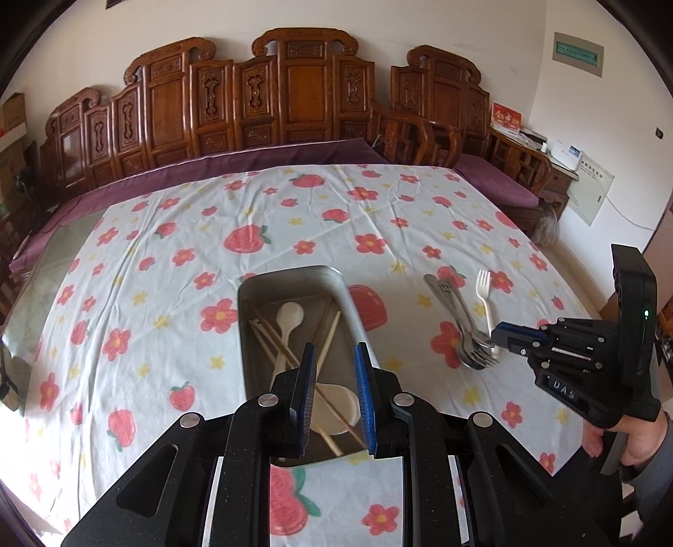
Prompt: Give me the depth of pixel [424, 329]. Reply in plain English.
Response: Its depth is about 32 centimetres.

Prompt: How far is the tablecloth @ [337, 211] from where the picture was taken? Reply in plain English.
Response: About 49 centimetres.

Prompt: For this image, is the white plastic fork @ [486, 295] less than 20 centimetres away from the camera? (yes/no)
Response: No

